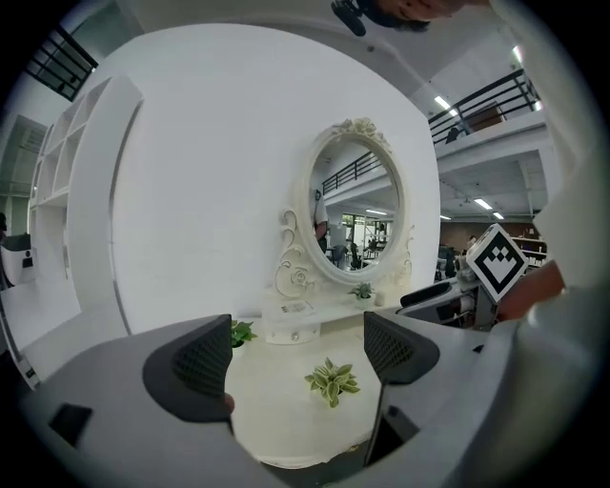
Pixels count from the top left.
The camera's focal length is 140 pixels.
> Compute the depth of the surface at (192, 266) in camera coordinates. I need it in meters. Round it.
0.49 m
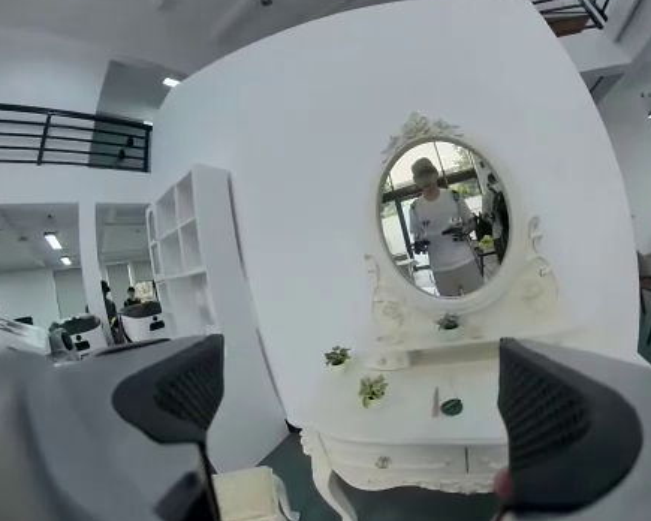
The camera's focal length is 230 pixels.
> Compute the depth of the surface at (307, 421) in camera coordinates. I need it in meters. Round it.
0.59 m
